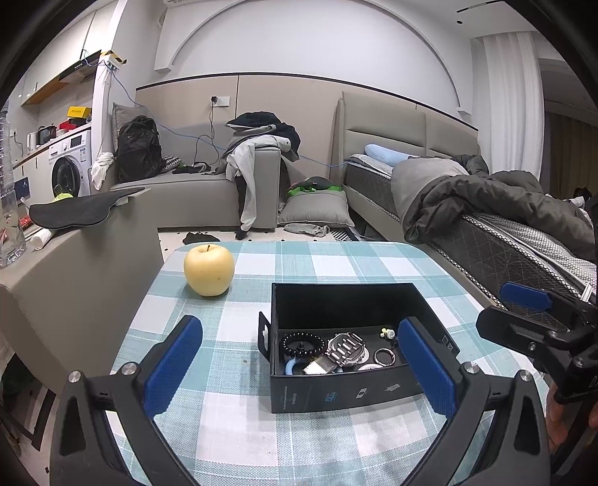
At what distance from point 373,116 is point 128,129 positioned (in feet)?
6.216

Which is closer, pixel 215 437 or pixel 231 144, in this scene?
pixel 215 437

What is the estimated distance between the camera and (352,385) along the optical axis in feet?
0.522

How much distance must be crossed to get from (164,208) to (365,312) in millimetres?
1368

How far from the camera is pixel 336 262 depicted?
446mm

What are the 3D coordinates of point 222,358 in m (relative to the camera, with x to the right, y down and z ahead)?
(-0.085, 0.116, 0.230)

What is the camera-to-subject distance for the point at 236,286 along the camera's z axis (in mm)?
353

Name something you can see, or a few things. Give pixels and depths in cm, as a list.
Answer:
- box (336,389): 16.0 cm

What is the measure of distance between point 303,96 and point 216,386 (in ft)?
6.731

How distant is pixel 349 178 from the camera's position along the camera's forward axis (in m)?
1.707

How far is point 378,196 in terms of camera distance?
4.135ft

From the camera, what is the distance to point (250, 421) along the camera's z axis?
16.8 centimetres

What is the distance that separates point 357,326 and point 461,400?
24.3 cm

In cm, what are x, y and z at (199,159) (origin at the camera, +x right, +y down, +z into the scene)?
(-77.2, -73.9, 155.9)

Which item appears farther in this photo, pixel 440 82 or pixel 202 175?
pixel 440 82

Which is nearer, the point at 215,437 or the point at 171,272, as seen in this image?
the point at 215,437

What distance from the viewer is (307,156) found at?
6.064 feet

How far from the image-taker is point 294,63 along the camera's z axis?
4.836 ft
